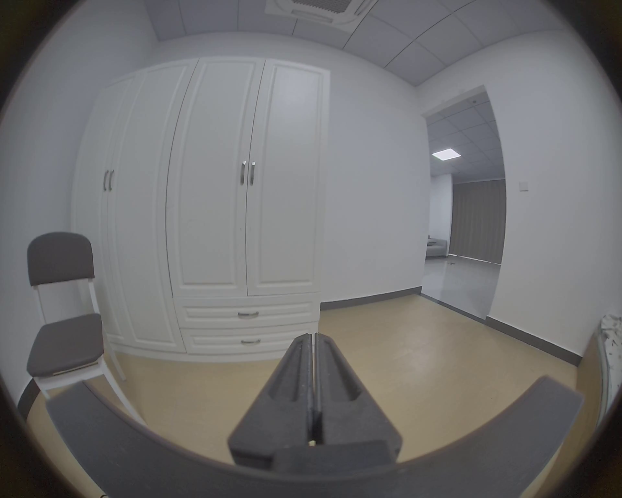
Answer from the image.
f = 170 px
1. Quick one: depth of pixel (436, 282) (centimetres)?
241.4 cm.
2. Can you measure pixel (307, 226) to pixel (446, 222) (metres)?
5.910 m.
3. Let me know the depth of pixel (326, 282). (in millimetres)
1555 mm.
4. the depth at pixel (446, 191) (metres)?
4.481 m.
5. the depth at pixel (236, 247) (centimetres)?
76.5 cm.
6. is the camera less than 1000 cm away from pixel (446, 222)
Yes.
